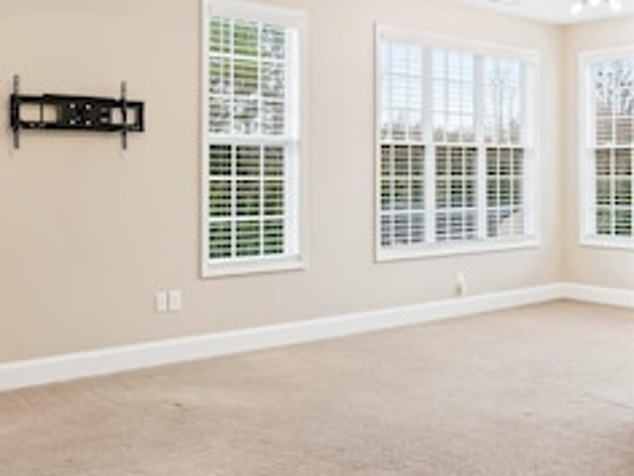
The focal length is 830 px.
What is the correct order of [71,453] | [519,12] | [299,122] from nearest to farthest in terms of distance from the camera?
[71,453] < [299,122] < [519,12]

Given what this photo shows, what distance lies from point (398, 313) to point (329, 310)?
71 centimetres

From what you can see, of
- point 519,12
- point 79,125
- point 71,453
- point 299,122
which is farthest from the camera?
point 519,12

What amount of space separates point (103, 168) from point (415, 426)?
2443mm

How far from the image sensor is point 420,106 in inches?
276

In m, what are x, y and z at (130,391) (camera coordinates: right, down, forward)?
(-1.07, 0.86, 4.79)

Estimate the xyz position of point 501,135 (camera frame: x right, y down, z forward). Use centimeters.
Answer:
(173, -98, 782)

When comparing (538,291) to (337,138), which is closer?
(337,138)

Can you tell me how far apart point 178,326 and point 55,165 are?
135 centimetres

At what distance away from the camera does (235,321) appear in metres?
5.80

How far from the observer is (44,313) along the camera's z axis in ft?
16.1

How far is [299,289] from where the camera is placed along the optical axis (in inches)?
242

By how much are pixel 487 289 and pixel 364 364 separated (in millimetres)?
2474

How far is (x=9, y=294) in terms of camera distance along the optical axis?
4.77 m

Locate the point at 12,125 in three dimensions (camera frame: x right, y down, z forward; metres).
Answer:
(-1.75, -0.65, 4.70)

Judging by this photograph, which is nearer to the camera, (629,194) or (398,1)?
(398,1)

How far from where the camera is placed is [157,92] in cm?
533

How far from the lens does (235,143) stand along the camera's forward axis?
5.78 metres

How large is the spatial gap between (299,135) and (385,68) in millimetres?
1095

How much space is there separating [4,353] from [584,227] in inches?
222

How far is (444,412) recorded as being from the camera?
443 cm

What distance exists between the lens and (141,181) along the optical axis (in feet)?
17.3

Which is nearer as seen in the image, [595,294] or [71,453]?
[71,453]
